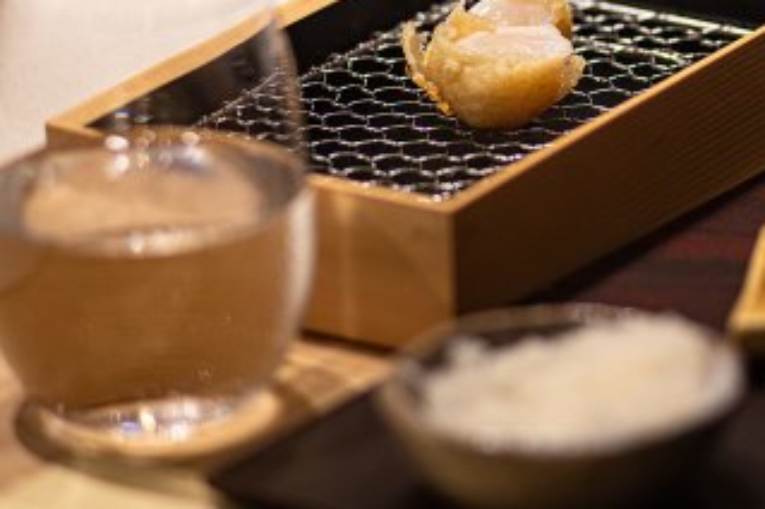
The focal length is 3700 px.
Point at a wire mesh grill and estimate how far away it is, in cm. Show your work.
Pixel: (440, 142)
Endpoints: (205, 123), (747, 32)
Apparent size = √((747 - 205)² + (123 - 32)²) = 550 px
Real size ≈ 16.2 cm
Distance = focal length × real size / apparent size = 3700 × 16.2 / 550 = 109.0 cm
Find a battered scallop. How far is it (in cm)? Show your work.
Pixel: (500, 54)
Endpoints: (425, 90), (571, 18)
Apparent size = √((571 - 425)² + (90 - 18)²) = 163 px
Real size ≈ 4.8 cm
Distance = focal length × real size / apparent size = 3700 × 4.8 / 163 = 109.0 cm
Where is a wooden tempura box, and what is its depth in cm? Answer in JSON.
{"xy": [574, 162], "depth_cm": 101.5}
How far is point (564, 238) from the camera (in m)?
1.018
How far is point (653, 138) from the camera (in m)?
1.045
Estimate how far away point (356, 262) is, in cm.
99.8
